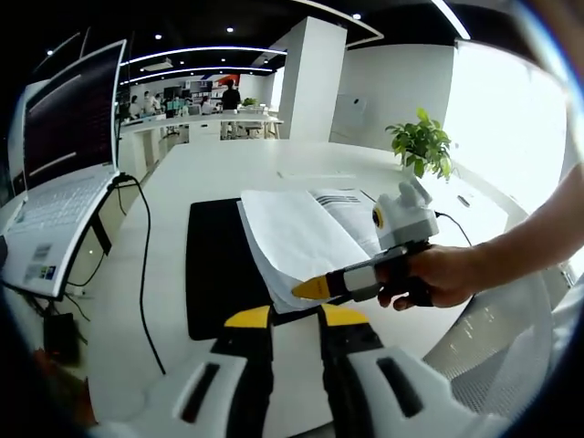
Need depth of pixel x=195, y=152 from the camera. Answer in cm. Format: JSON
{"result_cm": 75.2}
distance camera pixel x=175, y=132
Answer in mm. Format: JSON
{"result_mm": 4175}
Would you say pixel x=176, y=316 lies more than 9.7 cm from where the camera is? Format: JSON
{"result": true}
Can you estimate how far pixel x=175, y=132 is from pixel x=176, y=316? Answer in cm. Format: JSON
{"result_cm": 564.9}
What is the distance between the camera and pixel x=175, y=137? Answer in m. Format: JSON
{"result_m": 4.150}
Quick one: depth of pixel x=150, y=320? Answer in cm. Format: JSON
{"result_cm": 17.1}
